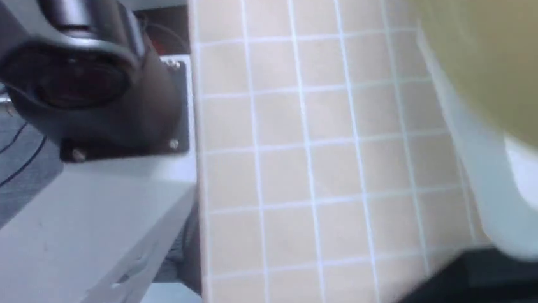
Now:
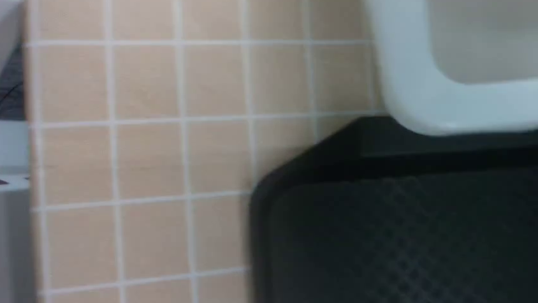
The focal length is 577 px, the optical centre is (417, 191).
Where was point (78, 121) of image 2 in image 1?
[239, 272]
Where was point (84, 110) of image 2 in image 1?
[244, 263]
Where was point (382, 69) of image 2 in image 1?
[483, 208]
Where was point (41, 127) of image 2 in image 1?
[211, 277]
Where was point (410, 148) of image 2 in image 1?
[512, 273]
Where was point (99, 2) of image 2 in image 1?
[255, 177]
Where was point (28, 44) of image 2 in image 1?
[202, 214]
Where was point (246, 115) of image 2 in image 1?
[369, 256]
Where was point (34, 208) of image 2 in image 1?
out of view
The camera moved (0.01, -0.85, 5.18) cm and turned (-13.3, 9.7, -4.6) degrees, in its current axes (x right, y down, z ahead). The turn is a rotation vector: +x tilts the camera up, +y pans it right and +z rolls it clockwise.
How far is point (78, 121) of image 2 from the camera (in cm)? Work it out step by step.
Same point in image 1: (239, 272)
Lens distortion: small
Without the rotation = (239, 272) rotated by (13.3, -9.7, 4.6) degrees = (124, 118)
Parallax in x = 124 − 78 = 46 px
Pixels from centre = 124 − 417 = -293 px
Depth = (focal length × move right − pixels from centre × move ahead) ÷ parallax = (577 × 0.01 − (-293) × 5.18) ÷ 46 = (5.77 − (-1517.74)) ÷ 46 = 1523.51 ÷ 46 = 33.1 cm
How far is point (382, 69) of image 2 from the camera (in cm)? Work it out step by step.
Same point in image 1: (483, 208)
Lens distortion: small
Without the rotation = (483, 208) rotated by (13.3, -9.7, 4.6) degrees = (389, 74)
Parallax in x = 389 − 382 = 7 px, too small to triangulate
Estimated depth ≈ 24.1 cm
